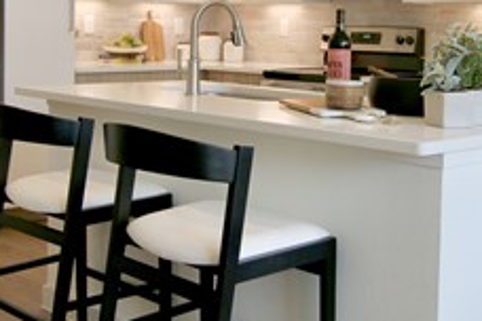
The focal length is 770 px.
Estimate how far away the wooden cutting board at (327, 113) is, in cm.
223.0
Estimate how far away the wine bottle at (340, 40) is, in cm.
233.6
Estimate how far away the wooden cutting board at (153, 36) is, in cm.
577.3
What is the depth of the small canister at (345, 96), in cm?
229.1
